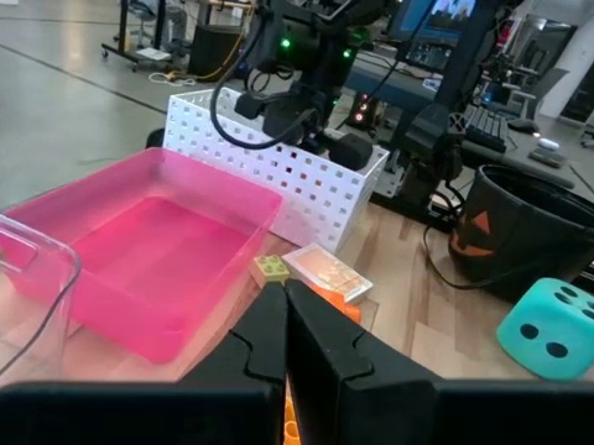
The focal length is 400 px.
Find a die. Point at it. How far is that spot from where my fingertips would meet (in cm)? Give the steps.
Where the fingertips would meet: at (284, 296), depth ~ 11.0 cm
Die: at (558, 329), depth ~ 39.9 cm
Forward = object depth - fingertip depth = 39.9 - 11.0 = 28.9 cm
Right of the fingertips ~ 30.4 cm
Down from the fingertips ~ 8.5 cm
Total distance = sqrt(forward**2 + right**2 + down**2) = sqrt(28.9**2 + 30.4**2 + 8.5**2) = 42.8 cm
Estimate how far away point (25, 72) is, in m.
3.705
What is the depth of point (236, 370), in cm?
6.0
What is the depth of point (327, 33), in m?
0.441
